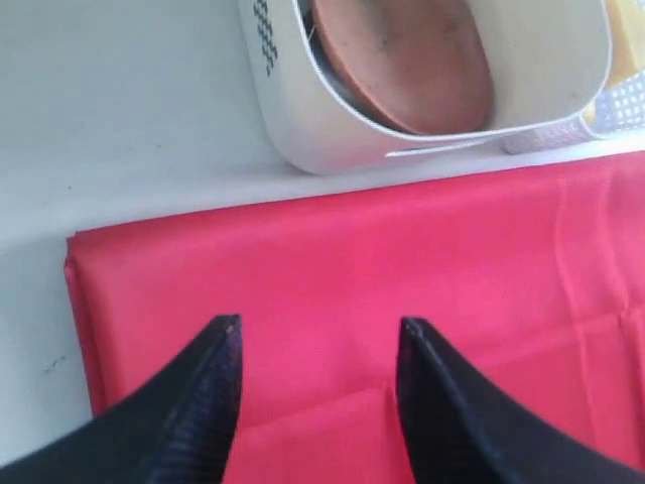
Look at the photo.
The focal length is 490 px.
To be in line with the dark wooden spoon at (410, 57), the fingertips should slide 5.5 centimetres to the right.
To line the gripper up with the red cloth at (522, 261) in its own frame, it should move 16.1 centimetres to the right and 10.1 centimetres down.
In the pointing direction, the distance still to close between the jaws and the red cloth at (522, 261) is 26.3 centimetres.
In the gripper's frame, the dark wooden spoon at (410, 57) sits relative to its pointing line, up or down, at 5.7 centimetres up.
